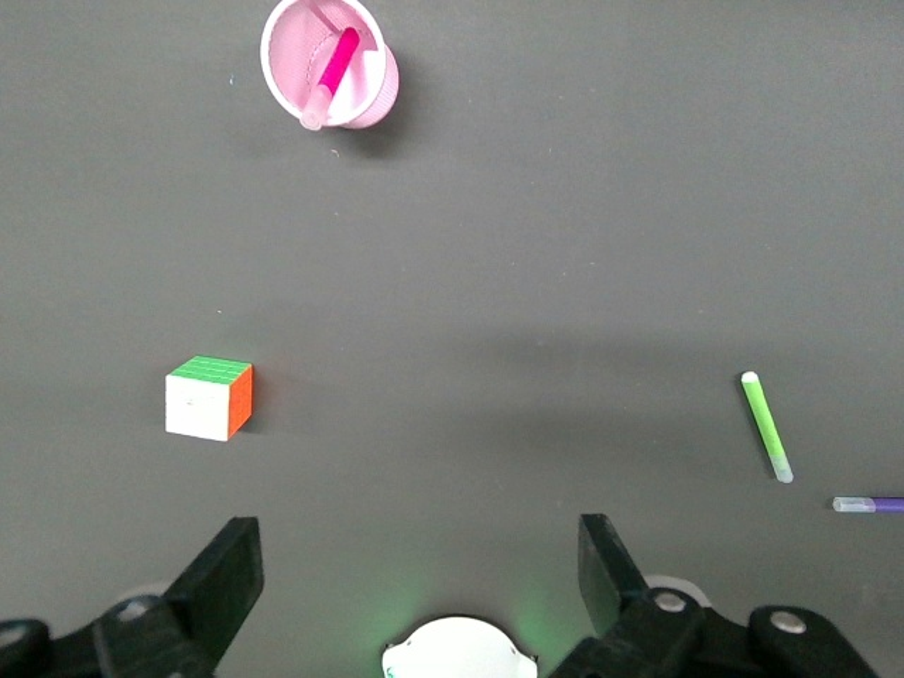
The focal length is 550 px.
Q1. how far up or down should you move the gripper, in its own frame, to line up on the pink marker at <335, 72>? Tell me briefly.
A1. You'd move 24.5 centimeters up.

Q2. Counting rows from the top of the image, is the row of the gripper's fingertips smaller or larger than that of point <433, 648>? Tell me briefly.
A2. The row number is smaller for the gripper's fingertips.

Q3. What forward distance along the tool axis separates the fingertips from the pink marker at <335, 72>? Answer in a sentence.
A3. In the gripper's forward direction, the gap from the tips to the pink marker at <335, 72> measures 26.9 centimeters.

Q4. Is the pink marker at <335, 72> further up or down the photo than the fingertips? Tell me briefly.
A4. The pink marker at <335, 72> is further up in the photo.

